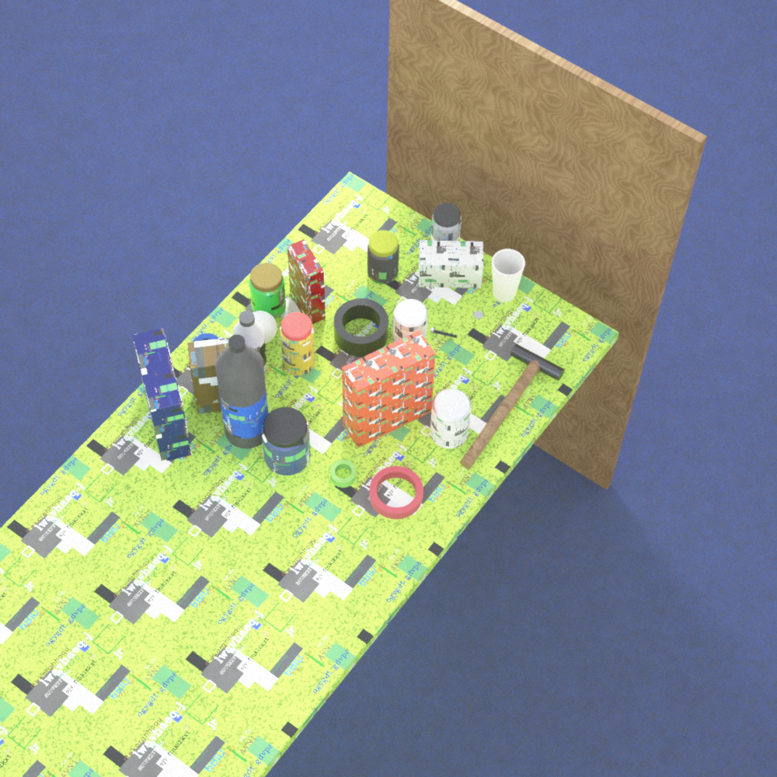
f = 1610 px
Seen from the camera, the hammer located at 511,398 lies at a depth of 10 feet.
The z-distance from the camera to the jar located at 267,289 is 10 feet.
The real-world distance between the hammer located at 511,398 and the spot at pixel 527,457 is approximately 3 feet.
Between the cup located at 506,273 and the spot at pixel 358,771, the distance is 4 feet.
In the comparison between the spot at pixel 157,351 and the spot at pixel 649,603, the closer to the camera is the spot at pixel 157,351.
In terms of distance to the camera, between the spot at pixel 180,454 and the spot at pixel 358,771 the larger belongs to the spot at pixel 358,771.
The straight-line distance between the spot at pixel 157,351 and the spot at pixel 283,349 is 1 foot.
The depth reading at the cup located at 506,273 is 11 feet.
